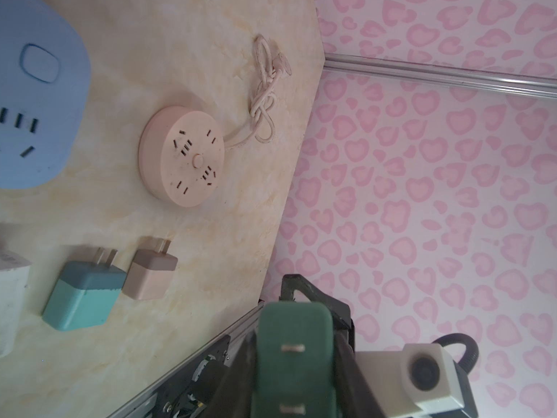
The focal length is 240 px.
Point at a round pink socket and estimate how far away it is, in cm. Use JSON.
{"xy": [181, 159], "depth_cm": 25.1}
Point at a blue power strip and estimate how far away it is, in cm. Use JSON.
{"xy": [12, 104], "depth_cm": 12.8}
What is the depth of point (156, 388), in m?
0.352
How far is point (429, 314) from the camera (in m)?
0.654
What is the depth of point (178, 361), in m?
0.393
